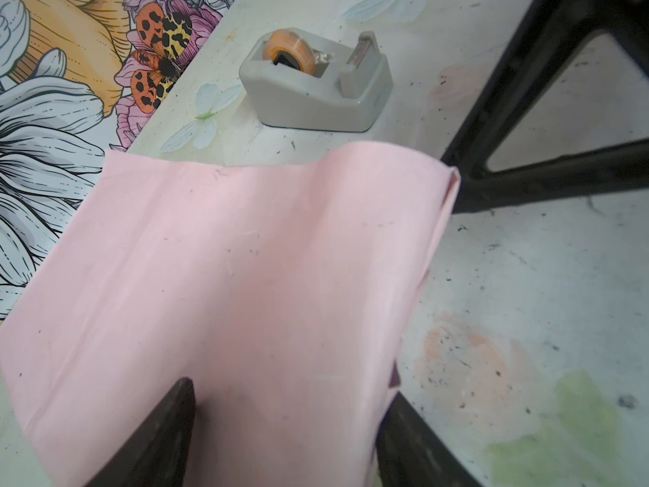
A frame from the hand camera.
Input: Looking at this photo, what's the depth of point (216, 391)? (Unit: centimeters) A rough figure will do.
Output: 9 cm
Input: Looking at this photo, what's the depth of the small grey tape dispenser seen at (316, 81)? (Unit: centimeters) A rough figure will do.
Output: 21 cm
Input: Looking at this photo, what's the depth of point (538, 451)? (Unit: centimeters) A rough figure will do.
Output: 12 cm
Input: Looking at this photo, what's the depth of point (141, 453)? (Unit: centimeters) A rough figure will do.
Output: 6 cm
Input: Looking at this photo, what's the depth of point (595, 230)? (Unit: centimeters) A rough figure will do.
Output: 15 cm
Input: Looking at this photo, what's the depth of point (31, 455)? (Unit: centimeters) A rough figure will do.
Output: 19 cm
